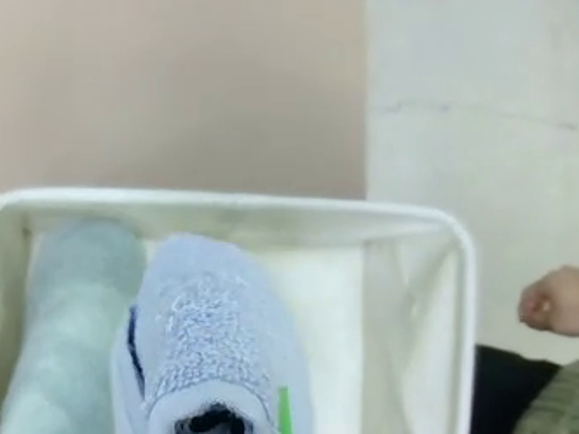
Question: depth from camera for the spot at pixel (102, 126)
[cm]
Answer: 45.2 centimetres.

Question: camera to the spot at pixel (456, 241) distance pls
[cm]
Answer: It's about 37.5 centimetres away.

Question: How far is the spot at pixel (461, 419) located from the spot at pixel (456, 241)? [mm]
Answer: ~108 millimetres

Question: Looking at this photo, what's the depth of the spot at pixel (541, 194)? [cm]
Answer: I'd say 162.9 centimetres.

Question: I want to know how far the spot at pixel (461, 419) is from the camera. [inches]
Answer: It's 14.3 inches away.

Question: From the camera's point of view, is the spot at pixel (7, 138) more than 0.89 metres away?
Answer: No

